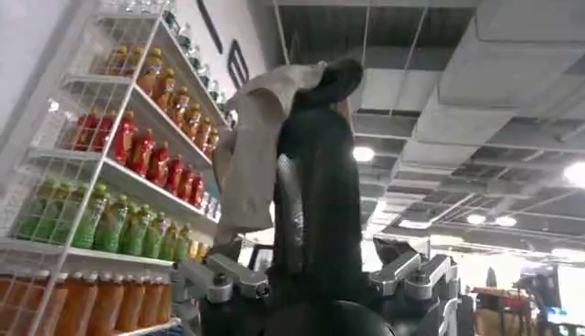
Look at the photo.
From the lens, point (x=136, y=218) is about 33.0 inches away.
In the comparison between point (x=64, y=246) and point (x=143, y=146), the closer to the camera is point (x=64, y=246).
The depth of point (x=163, y=264) is 38.0 inches.
From point (x=163, y=264) to point (x=143, y=146) it is 15.6 inches.
